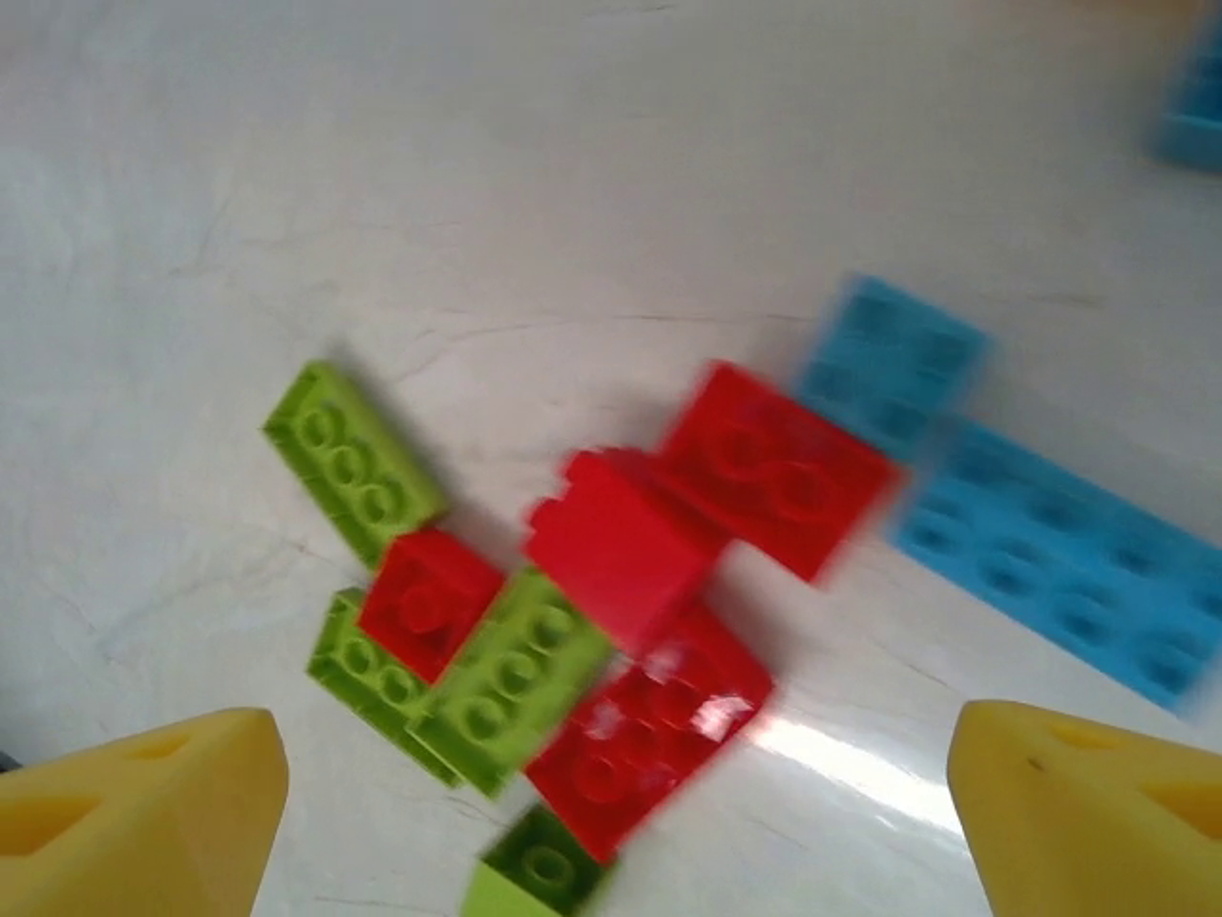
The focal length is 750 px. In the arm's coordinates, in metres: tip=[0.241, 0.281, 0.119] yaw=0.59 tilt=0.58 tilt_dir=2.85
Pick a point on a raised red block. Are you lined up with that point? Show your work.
Raised red block: pixel (621, 535)
Spot straight below the gripper: (774, 588)
Offset right in the image ~ -0.030 m
Offset up in the image ~ 0.016 m
Image right, in the arm's axes = (cos(yaw), sin(yaw)) = (cos(0.59), sin(0.59)) = (0.831, 0.556)
Image up, in the arm's axes = (-sin(yaw), cos(yaw)) = (-0.556, 0.831)
Move = offset right * image right + offset up * image up = -0.030 * (0.831, 0.556) + 0.016 * (-0.556, 0.831) = (-0.034, -0.003) m
Target = tip + move = (0.241, 0.281) + (-0.034, -0.003) = (0.207, 0.278) m
Distance to move = sqrt((-0.034)**2 + (-0.003)**2) = 0.034 m
Lined up (within 0.02 m)? 0.034 >= 0.02, so no
